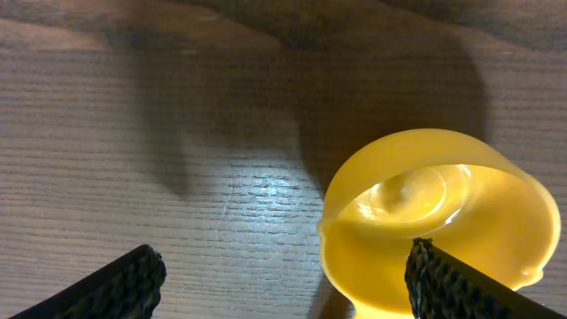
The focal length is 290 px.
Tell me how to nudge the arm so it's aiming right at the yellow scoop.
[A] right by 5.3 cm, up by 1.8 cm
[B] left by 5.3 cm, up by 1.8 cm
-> A
